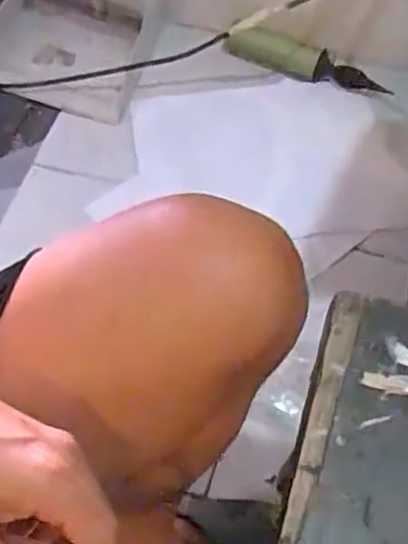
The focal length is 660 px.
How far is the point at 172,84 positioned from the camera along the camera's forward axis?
102.9cm

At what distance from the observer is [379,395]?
0.431 meters

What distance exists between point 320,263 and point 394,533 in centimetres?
60.7

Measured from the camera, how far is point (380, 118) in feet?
3.361

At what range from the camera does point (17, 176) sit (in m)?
0.917

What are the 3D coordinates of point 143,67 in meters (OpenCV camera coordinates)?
(-0.096, -0.305, 1.003)

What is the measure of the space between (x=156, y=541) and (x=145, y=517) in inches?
1.10

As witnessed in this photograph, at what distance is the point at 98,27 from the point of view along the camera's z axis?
41.20 inches

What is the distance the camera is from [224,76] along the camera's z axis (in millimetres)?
1072

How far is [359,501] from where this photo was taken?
0.391m

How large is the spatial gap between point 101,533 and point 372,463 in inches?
6.91

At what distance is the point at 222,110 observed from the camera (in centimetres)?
104.1

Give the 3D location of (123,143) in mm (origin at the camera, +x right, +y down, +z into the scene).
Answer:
(-129, -198, 1030)

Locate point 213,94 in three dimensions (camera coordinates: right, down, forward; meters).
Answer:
(0.010, -0.272, 1.043)

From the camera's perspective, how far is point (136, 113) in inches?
40.24
